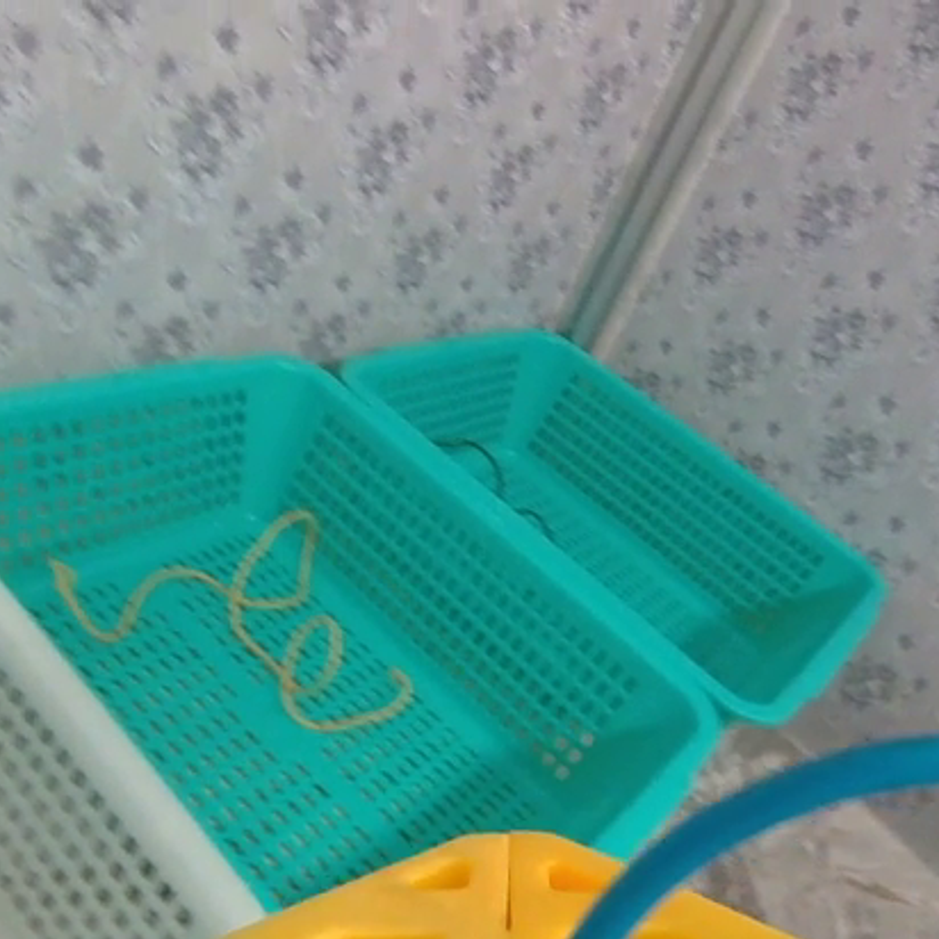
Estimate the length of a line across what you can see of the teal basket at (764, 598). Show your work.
Physical size ≈ 35.3 cm
Edges: (451, 339), (835, 669)
Size in pixels = sqrt((835 - 451)^2 + (669 - 339)^2) = 506 px
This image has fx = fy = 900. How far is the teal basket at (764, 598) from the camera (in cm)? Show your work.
Distance = focal length * physical size / size in pixels = 900 * 35.3 / 506 = 62.8 cm
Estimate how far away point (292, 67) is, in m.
0.458
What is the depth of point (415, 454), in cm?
52.8
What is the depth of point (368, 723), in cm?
49.4
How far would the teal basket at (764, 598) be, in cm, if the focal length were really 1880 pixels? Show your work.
Distance = focal length * physical size / size in pixels = 1880 * 35.3 / 506 = 131.2 cm
